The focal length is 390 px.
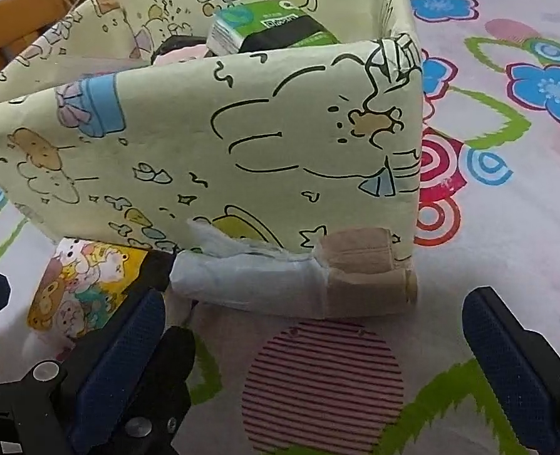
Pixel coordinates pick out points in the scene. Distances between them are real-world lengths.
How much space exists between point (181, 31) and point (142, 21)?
31 mm

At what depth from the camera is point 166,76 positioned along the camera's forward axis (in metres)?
0.091

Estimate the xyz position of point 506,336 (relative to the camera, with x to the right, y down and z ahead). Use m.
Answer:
(0.056, 0.029, 0.082)

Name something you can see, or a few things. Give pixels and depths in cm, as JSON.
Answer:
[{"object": "fabric bin", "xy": [216, 136], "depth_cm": 10.4}]

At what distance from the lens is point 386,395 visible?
12.1 centimetres

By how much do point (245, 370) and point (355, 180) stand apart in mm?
81

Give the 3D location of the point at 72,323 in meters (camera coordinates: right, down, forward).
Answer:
(-0.084, 0.041, 0.138)

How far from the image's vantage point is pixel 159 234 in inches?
6.05

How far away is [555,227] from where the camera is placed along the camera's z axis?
14.1 cm

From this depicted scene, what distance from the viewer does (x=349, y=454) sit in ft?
0.364

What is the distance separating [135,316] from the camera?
97mm

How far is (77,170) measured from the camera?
128 millimetres

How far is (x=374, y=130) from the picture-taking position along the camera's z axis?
94 millimetres

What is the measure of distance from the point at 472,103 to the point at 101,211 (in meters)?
0.209

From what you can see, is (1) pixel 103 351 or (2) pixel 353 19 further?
(2) pixel 353 19

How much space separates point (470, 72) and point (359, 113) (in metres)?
0.189

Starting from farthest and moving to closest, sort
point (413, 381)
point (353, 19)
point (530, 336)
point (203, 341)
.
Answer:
1. point (353, 19)
2. point (203, 341)
3. point (413, 381)
4. point (530, 336)

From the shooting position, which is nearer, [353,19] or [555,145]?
[555,145]
